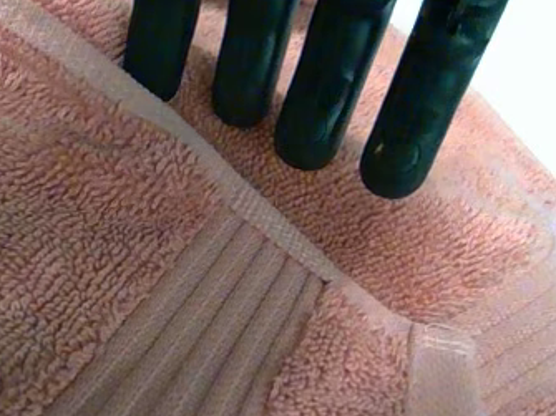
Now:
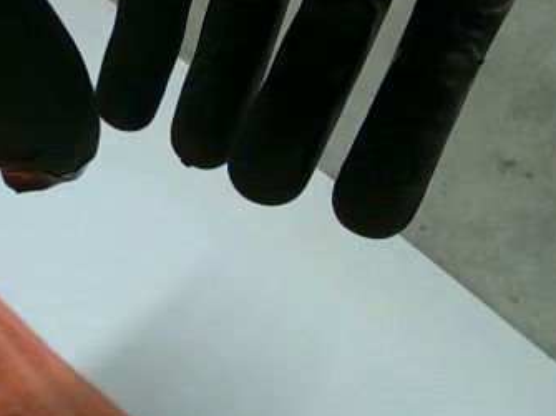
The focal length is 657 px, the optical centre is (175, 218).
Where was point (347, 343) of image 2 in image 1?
out of view
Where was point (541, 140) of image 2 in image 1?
out of view
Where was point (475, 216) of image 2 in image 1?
out of view
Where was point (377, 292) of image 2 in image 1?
out of view
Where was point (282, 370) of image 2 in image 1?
out of view
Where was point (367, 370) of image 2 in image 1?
out of view
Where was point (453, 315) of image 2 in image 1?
out of view
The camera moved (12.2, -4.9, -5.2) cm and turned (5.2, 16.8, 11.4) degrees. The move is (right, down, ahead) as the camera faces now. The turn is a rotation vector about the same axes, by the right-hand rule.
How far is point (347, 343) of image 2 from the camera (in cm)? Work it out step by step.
In image 1: out of view, so can't triangulate
Depth by eye: about 42.5 cm
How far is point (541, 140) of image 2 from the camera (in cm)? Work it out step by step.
In image 1: out of view, so can't triangulate
Depth by eye: about 51.9 cm
